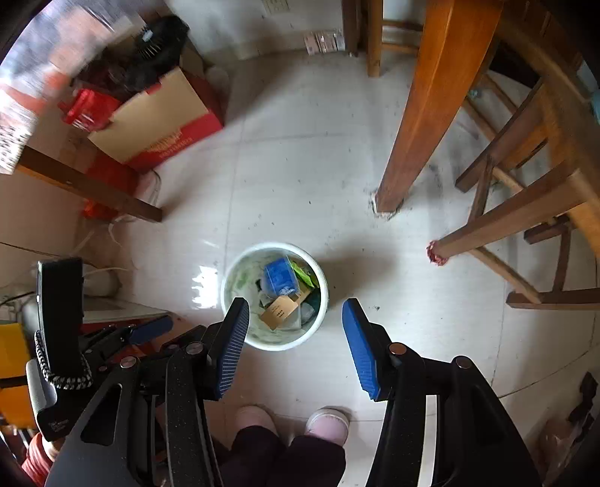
Looking at this photo, what's the depth of the surface at (218,194)? [inches] Number only. 24.4
Looking at this photo, what's the depth of the surface at (319,313)? [inches] Number only. 13.7
Looking at this photo, what's the depth of the surface at (176,163)? [inches] Number only. 26.6
